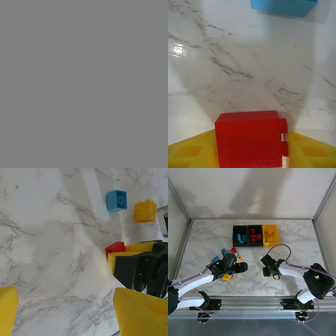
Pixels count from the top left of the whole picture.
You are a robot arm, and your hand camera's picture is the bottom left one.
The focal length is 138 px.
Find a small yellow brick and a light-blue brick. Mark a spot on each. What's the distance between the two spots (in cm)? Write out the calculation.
Small yellow brick: pixel (145, 210), depth ≈ 28.7 cm
Light-blue brick: pixel (116, 200), depth ≈ 23.8 cm
Gap across the image ≈ 7.9 cm
Depth gap = 28.7 - 23.8 = 4.9 cm
Straight-line distance = sqrt(gap across the image^2 + depth gap^2) = sqrt(7.9^2 + 4.9^2) = 9.3 cm
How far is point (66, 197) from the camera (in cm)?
20.2
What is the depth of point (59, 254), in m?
0.199
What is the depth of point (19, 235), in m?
0.167
